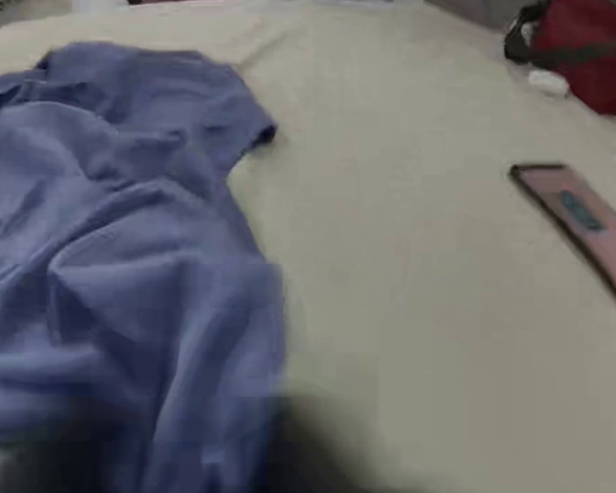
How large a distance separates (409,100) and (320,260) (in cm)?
24.2

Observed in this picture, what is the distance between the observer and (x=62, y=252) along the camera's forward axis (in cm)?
11.5

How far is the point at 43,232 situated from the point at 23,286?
61 mm

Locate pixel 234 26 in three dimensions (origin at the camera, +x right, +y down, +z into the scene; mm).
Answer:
(-100, -356, 567)

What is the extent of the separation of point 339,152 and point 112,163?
150mm

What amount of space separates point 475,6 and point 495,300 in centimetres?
93.9

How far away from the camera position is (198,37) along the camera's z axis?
0.500 meters

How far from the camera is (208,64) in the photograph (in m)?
0.332

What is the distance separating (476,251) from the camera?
0.208 m

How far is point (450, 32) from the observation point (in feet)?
2.219

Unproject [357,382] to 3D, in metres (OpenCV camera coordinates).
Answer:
(0.021, 0.051, 0.145)

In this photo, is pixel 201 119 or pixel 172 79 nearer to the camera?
pixel 201 119

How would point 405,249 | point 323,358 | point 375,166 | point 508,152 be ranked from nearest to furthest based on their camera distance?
point 323,358
point 405,249
point 375,166
point 508,152

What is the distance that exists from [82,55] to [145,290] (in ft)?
1.007

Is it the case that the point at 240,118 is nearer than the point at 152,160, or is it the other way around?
the point at 152,160

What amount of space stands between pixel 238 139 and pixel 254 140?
0.040ft

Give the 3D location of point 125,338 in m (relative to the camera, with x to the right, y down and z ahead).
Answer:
(-0.051, 0.028, 0.103)

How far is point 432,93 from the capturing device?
0.385 meters

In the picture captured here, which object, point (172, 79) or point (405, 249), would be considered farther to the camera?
point (172, 79)

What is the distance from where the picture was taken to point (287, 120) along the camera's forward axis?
300mm

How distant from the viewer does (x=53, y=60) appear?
0.292 metres

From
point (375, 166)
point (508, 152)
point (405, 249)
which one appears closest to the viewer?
point (405, 249)

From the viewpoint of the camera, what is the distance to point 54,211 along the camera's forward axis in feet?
0.593
